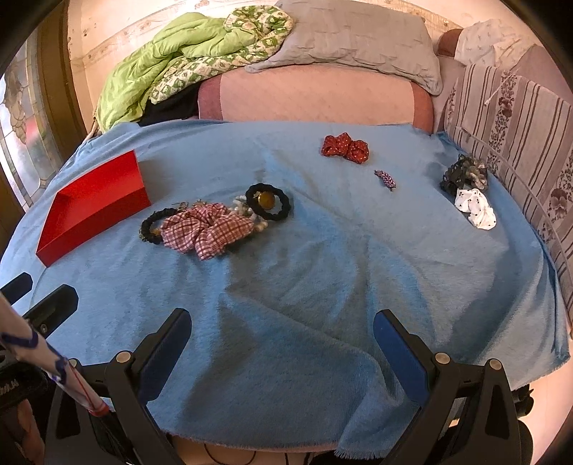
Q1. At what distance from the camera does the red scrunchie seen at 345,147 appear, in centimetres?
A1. About 36.1 centimetres

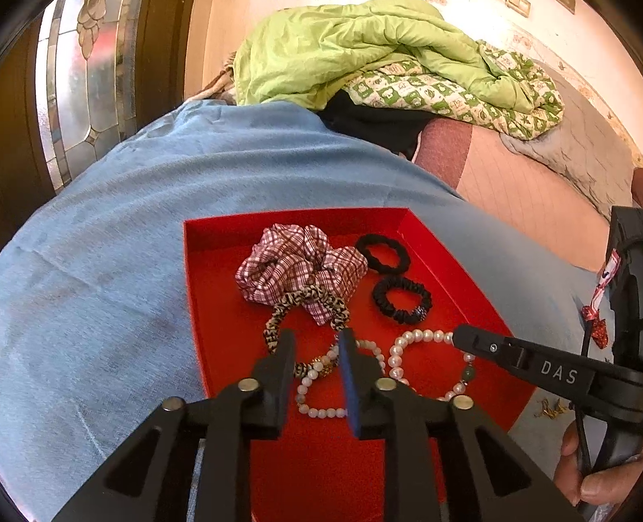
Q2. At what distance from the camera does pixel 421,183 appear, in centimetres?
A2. About 44.3 centimetres

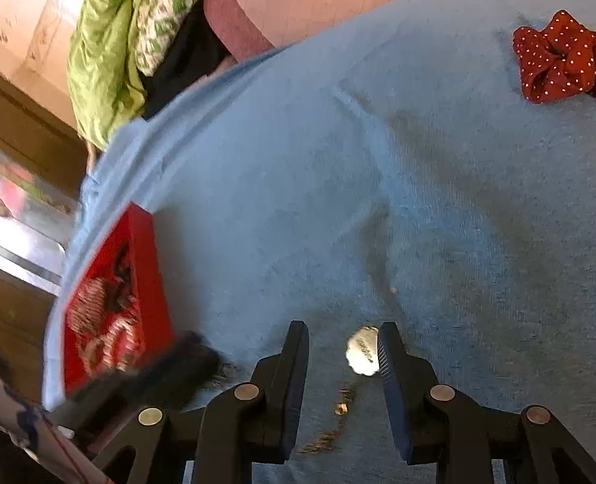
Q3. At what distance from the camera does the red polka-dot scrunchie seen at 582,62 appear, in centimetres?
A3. About 9.8 centimetres

